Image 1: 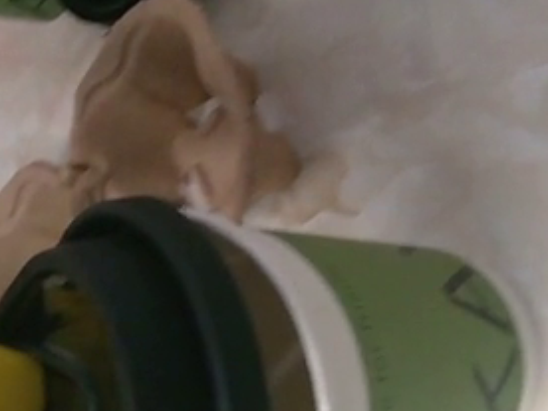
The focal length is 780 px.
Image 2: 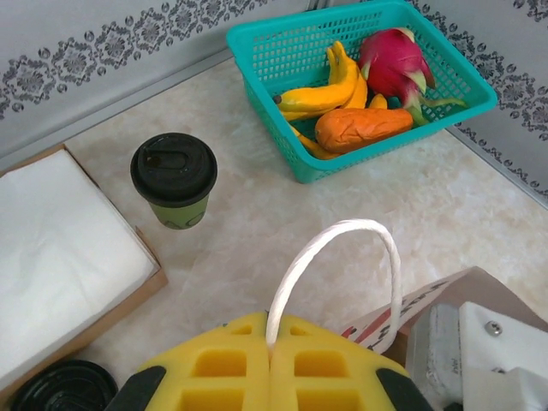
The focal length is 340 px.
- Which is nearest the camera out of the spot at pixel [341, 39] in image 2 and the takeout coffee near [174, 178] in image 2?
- the takeout coffee near [174, 178] in image 2
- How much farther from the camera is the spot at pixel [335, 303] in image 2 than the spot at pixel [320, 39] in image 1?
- 13.3 cm
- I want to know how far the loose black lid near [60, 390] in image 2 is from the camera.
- approximately 32.4 cm
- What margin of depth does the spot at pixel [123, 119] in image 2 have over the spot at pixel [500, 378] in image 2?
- approximately 39.9 cm
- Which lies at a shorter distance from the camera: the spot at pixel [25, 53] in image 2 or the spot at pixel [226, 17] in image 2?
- the spot at pixel [25, 53] in image 2
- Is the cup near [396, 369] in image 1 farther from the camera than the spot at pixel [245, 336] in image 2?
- yes
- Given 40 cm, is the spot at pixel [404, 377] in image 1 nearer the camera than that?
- yes
